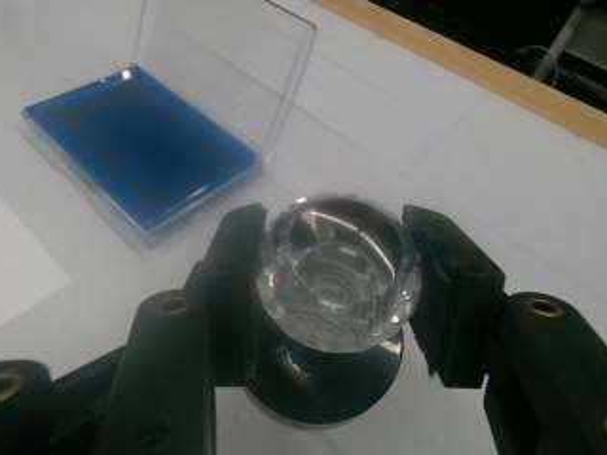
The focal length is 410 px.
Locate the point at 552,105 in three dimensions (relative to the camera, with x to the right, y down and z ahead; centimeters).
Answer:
(24.3, -11.9, 40.2)

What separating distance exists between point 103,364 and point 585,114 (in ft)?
1.54

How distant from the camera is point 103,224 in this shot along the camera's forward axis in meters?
0.23

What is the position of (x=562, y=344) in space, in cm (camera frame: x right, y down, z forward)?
(3.8, 1.7, 6.1)

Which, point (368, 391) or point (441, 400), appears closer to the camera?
point (368, 391)

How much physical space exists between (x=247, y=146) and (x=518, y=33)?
1.67 m

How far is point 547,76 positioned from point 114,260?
1649mm

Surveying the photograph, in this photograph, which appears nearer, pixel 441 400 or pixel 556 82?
pixel 441 400

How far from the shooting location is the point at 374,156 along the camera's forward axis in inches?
11.69

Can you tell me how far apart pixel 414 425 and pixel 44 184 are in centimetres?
24.3

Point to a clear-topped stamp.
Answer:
(334,275)

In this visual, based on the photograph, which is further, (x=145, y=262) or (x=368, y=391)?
(x=145, y=262)

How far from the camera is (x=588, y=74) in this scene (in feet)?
4.70

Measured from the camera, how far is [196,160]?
25.3 centimetres

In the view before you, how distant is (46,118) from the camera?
0.26 meters

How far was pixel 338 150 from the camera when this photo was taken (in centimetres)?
29.5

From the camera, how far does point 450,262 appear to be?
0.08 meters

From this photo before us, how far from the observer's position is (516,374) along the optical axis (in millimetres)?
66
